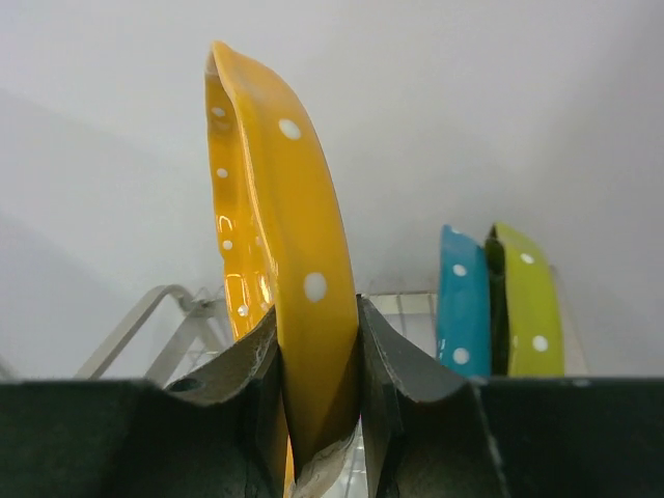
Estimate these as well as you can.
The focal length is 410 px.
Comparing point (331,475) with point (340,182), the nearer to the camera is point (331,475).
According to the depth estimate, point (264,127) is 10.3 centimeters from the camera.
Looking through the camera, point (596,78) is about 26.5 centimeters away.
